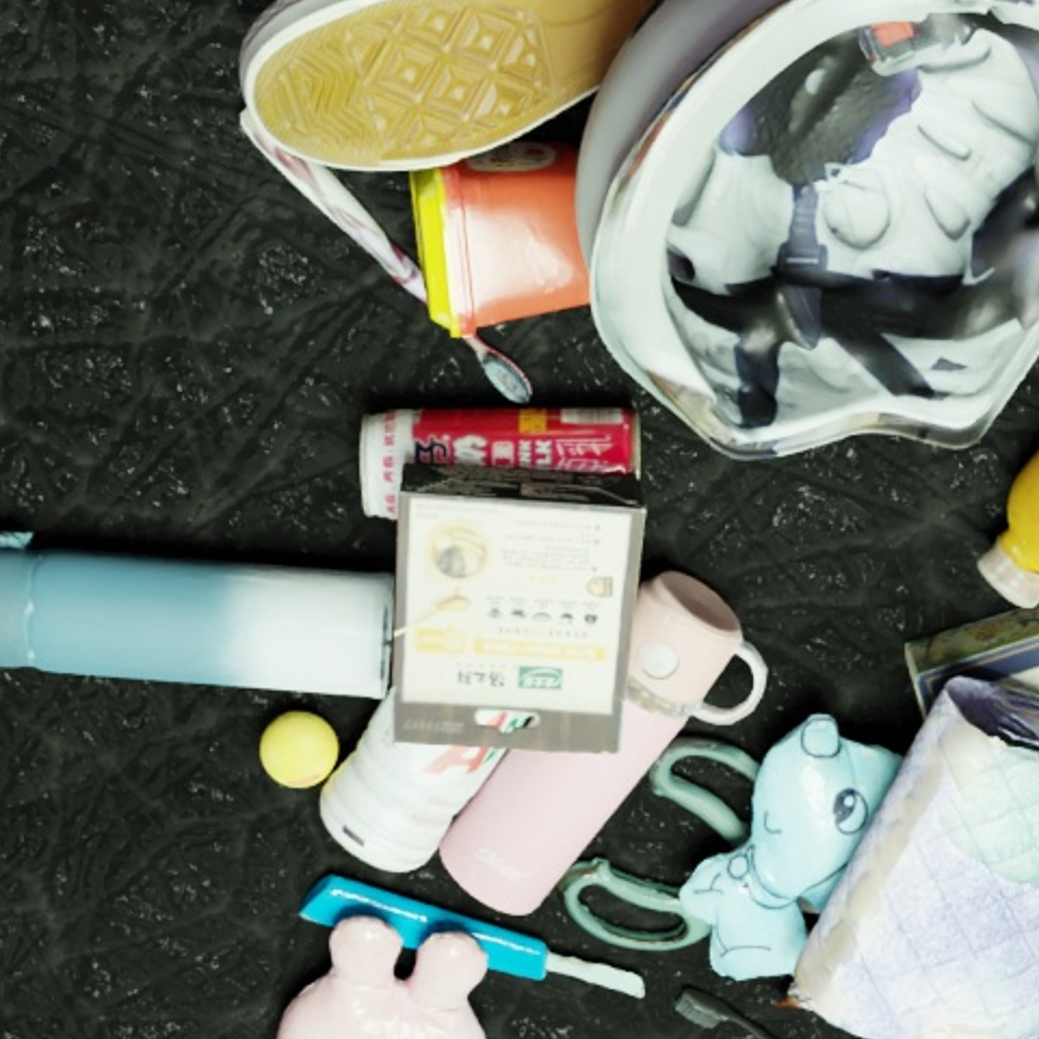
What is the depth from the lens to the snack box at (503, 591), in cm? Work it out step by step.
Edges: (517, 469), (517, 749)
True span parallel to the image plane ≈ 13.2 cm
Span in the image = 749 - 469 = 280 px
Focal length ≈ 1990 px
Distance = focal length · true span / span in the image = 1990 · 13.2 / 280 = 93.8 cm
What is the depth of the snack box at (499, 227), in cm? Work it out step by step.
Edges: (493, 151), (514, 320)
True span parallel to the image plane ≈ 7.6 cm
Span in the image = √((514 - 493)² + (320 - 151)²) = 170 px
Distance = focal length · true span / span in the image = 1990 · 7.6 / 170 = 89.0 cm
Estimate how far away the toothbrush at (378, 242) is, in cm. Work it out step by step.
Edges: (243, 109), (532, 398)
True span parallel to the image plane ≈ 19.1 cm
Span in the image = √((532 - 243)² + (398 - 109)²) = 409 px
Distance = focal length · true span / span in the image = 1990 · 19.1 / 409 = 92.9 cm
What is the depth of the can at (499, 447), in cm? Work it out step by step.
Edges: (360, 470), (638, 426)
True span parallel to the image plane ≈ 13.6 cm
Span in the image = √((638 - 360)² + (470 - 426)²) = 281 px
Distance = focal length · true span / span in the image = 1990 · 13.6 / 281 = 96.3 cm
